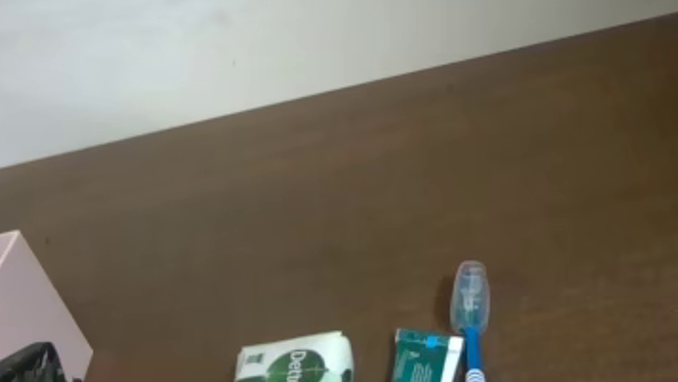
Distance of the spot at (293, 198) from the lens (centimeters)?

46.9 centimeters

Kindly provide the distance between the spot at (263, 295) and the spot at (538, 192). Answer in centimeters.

19.1 centimeters

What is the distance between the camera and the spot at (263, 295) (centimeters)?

38.4 centimeters

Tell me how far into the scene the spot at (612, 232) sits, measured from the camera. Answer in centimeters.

35.9 centimeters

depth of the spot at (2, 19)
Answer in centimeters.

57.1 centimeters

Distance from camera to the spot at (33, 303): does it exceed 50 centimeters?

no

